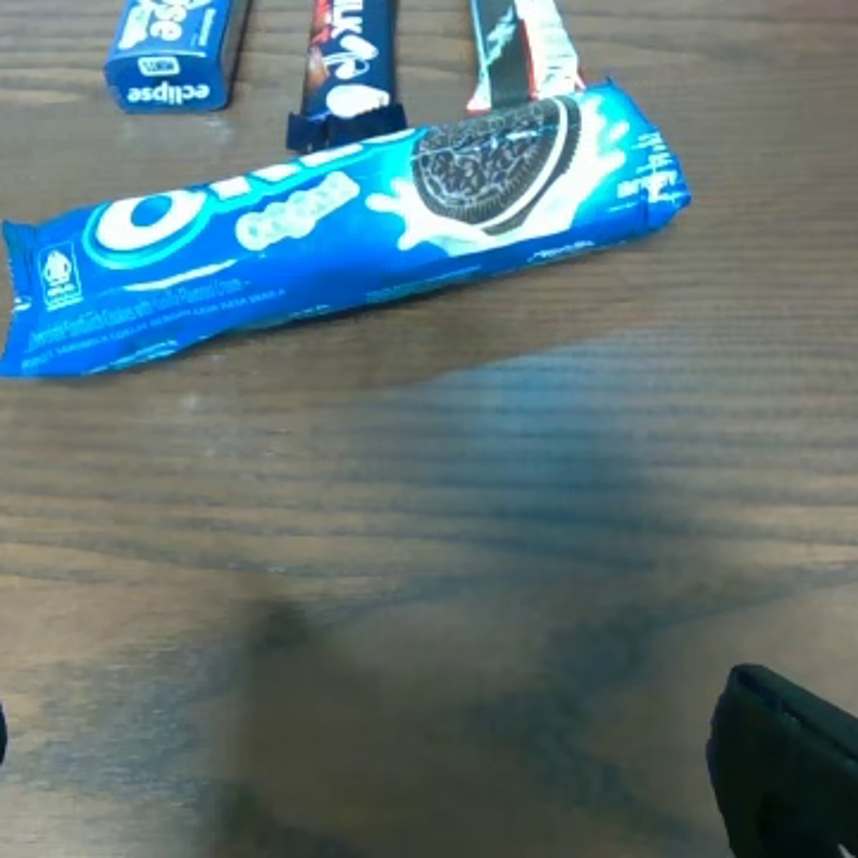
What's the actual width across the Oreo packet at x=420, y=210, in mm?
40 millimetres.
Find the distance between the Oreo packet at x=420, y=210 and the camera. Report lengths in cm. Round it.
19 centimetres.
